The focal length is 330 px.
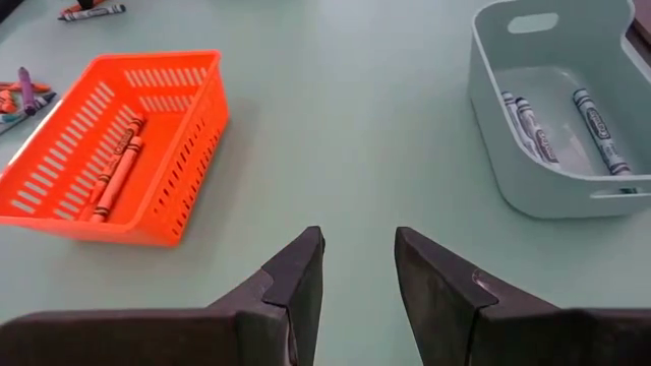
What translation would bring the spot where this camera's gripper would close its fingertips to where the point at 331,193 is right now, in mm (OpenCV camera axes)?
(-8, -13, 135)

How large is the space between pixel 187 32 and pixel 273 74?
15.1cm

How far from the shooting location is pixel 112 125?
0.940 feet

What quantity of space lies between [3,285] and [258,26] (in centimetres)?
33.7

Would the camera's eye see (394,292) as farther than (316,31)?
No

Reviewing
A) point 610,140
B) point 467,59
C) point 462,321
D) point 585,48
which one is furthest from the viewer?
point 467,59

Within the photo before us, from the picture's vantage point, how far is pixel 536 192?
7.58 inches

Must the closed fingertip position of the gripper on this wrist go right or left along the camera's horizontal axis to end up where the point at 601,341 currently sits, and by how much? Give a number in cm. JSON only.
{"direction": "right", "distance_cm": 2.0}

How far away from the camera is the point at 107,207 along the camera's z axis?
252 mm

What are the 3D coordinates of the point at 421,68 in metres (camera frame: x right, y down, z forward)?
(0.089, -0.112, 0.314)

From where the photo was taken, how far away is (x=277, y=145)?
0.278 meters

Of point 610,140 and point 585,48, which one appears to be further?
point 585,48

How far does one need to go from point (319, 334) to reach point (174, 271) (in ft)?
0.360

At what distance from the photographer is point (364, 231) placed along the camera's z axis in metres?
0.224

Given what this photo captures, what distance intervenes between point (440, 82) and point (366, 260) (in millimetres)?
184

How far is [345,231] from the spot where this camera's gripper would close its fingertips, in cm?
11.7

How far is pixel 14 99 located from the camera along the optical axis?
35.9 cm

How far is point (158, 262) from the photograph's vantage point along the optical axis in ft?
0.755

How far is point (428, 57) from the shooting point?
1.058ft

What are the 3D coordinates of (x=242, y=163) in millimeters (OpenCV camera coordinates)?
(-71, -19, 273)

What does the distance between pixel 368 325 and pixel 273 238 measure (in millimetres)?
86

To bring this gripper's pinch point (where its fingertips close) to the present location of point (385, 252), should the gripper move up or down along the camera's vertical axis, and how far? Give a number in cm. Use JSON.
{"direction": "down", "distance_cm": 2.4}

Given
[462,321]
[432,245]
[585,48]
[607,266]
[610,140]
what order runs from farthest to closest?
[585,48], [610,140], [607,266], [432,245], [462,321]

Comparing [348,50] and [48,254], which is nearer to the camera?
[48,254]

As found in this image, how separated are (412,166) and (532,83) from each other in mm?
136

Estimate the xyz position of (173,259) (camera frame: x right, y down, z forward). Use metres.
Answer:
(-0.109, 0.052, 0.230)

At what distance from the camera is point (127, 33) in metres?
0.413
